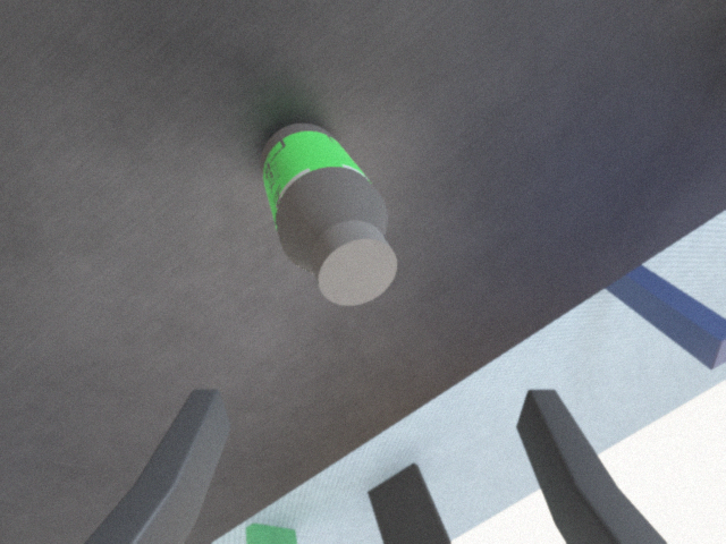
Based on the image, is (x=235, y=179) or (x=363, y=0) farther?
(x=235, y=179)

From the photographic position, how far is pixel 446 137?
22.9 centimetres

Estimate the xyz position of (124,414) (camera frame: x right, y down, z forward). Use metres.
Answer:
(-0.186, 0.111, 0.283)

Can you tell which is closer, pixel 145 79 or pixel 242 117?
pixel 145 79

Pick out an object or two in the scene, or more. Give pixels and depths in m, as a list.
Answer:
- bottle [328,214]: 0.135 m

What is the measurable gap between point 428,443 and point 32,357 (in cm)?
225.6

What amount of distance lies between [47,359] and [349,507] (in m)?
2.607

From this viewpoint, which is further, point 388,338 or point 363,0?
point 388,338

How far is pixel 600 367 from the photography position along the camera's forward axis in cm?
232.2

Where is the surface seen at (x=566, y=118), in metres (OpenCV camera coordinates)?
(0.140, -0.105, 0.250)

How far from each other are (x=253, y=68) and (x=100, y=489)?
0.380m

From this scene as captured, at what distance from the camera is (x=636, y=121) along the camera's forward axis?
0.892 feet

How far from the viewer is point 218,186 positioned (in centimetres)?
20.3

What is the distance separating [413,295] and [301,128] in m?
0.169

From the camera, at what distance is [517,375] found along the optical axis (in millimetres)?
2016

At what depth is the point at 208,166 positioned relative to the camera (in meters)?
0.195

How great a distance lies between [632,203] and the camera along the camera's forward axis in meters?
0.328

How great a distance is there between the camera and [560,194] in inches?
11.49
